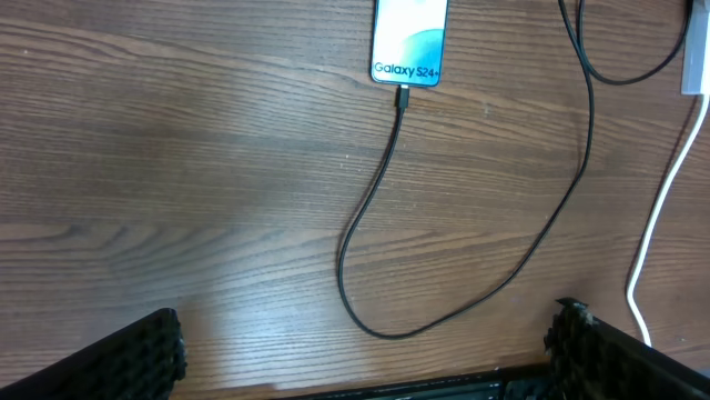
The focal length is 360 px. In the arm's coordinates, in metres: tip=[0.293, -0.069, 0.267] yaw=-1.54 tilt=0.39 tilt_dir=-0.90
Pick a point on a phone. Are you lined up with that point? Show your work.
Phone: at (411, 20)
Where the gripper would land: (265, 173)
Error right in the picture ≈ 0.144 m
Error up in the picture ≈ 0.147 m
Picture right, in the arm's axes = (cos(yaw), sin(yaw)) = (cos(-1.54), sin(-1.54)) = (0.031, -1.000)
Picture up, in the arm's axes = (-sin(yaw), cos(yaw)) = (1.000, 0.031)
Move = error right · picture right + error up · picture up = 0.144 · (0.031, -1.000) + 0.147 · (1.000, 0.031) = (0.151, -0.139) m
New position = tip + move = (0.293, -0.069) + (0.151, -0.139) = (0.444, -0.208) m
Distance to move = √(0.151² + (-0.139)²) = 0.205 m
Lined up (within 0.02 m)? 0.205 ≥ 0.02, so no
